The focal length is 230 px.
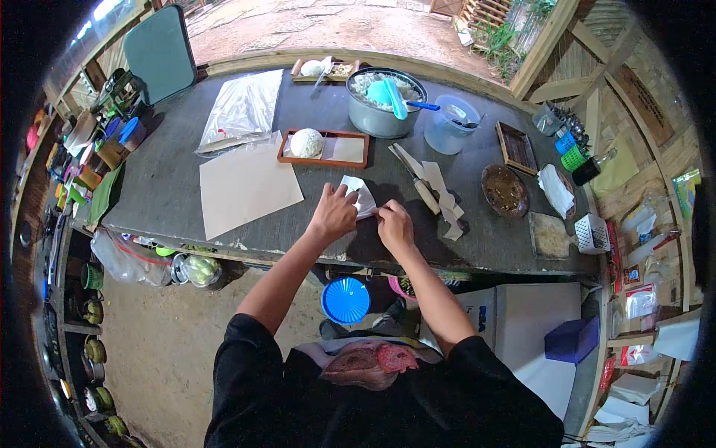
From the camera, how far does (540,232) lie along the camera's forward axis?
23.63 inches

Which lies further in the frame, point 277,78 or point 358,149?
point 277,78

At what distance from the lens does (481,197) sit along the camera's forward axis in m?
0.619

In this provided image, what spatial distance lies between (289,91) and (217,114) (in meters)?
0.283

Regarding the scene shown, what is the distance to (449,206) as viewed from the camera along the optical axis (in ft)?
1.884

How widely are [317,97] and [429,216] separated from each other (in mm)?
567

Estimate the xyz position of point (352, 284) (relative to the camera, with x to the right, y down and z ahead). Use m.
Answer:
(-0.047, 0.276, 1.247)

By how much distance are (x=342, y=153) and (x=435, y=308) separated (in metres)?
0.462

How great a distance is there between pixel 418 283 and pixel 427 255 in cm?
12.0

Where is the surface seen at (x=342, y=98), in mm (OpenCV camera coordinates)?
(-68, -482, 708)

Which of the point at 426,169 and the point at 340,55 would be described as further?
the point at 340,55

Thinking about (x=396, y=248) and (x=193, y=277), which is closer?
(x=396, y=248)

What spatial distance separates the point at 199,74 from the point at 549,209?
1.634 m

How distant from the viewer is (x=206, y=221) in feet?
1.730

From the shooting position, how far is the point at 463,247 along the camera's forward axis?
0.565m

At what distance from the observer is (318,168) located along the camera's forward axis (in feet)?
1.970

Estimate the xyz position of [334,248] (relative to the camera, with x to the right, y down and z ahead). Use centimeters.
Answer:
(-6.3, 3.2, 53.1)

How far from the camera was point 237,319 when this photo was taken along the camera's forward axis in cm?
30.0

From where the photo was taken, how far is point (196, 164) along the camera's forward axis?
0.582 m

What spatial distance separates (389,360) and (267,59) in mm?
1161

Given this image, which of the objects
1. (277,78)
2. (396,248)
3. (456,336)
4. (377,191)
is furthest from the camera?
(277,78)

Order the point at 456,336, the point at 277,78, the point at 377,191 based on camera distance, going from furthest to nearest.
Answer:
the point at 277,78, the point at 377,191, the point at 456,336

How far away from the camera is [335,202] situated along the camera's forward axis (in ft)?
1.508
